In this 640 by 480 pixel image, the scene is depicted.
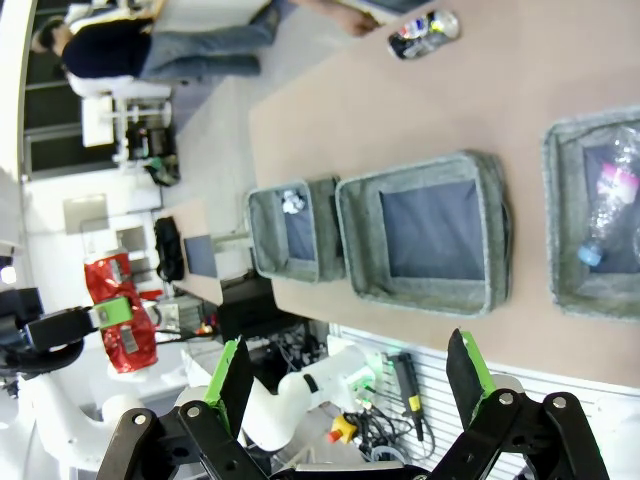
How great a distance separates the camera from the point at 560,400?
88mm

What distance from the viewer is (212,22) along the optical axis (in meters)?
2.30

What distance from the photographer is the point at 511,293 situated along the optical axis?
489 mm

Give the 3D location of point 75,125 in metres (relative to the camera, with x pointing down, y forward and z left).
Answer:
(-1.964, 4.785, 3.866)

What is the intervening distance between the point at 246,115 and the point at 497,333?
113.35 inches

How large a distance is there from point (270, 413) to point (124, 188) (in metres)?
5.55

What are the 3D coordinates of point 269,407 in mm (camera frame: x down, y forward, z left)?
(379, 817, 113)

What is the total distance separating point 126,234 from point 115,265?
575.0 cm

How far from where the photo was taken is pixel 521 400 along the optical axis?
9.4cm

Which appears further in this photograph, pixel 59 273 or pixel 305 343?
pixel 59 273

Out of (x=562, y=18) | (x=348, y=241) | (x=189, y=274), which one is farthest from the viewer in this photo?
(x=189, y=274)

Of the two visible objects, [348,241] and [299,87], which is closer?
[348,241]

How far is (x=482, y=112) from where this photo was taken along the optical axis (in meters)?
0.47

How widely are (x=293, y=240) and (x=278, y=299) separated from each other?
0.731 feet

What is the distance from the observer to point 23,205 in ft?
14.18

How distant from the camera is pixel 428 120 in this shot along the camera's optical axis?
0.56m

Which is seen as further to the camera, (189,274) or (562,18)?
(189,274)

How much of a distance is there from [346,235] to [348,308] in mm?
221

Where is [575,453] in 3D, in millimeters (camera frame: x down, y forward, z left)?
(54, 68, -68)

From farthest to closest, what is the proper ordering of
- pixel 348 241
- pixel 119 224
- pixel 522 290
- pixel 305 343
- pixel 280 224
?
1. pixel 119 224
2. pixel 305 343
3. pixel 280 224
4. pixel 348 241
5. pixel 522 290

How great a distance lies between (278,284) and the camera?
3.493ft

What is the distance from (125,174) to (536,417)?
244.07 inches

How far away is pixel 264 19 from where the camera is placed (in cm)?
231.8
